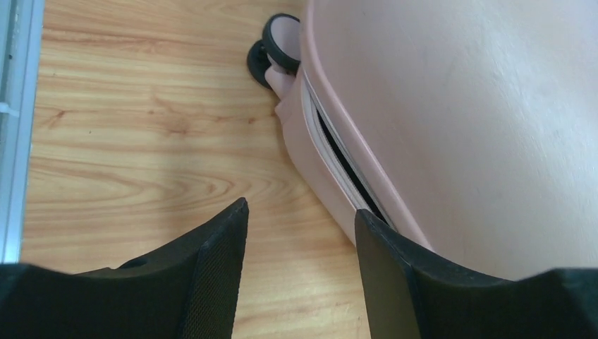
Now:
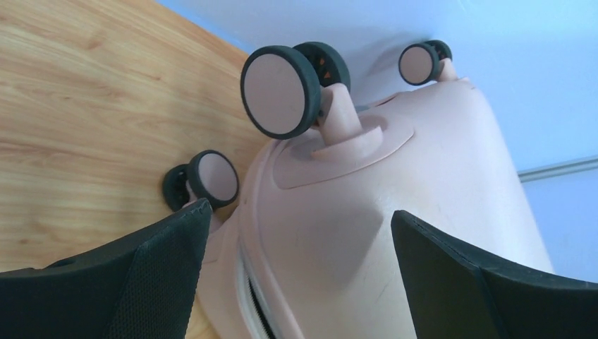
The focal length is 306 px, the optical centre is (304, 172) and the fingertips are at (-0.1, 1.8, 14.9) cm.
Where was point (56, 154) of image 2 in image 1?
[159, 42]
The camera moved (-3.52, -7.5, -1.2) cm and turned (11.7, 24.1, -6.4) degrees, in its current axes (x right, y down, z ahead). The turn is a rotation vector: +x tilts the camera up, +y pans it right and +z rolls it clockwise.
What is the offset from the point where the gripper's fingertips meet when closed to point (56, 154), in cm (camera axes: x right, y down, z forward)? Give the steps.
Same point in image 1: (159, 42)
Lens distortion: small
With the camera's turn undone = (159, 42) rotated by (-11.7, -24.1, 6.4) degrees = (-9, 53)
Disparity in y = 53 - 154 = -101 px
Pixels from centre = 53 - 172 = -119 px
Depth = (focal length * move down - pixels from centre * move ahead) / disparity = (306 * (-7.5) - (-119) * (-1.2)) / (-101) = (-2295 - 142.8) / (-101) = -2437.8 / (-101) = 24.1 cm
Right of the camera: about -19.9 cm
Down from the camera: about -1.5 cm
From the fingertips = (right, down, depth) - fingertips = (-19.9, -1.5, 24.1) - (-0.1, 1.8, 14.9) = (-19.8, -3.3, 9.2) cm
Is that point where the fingertips would close? no
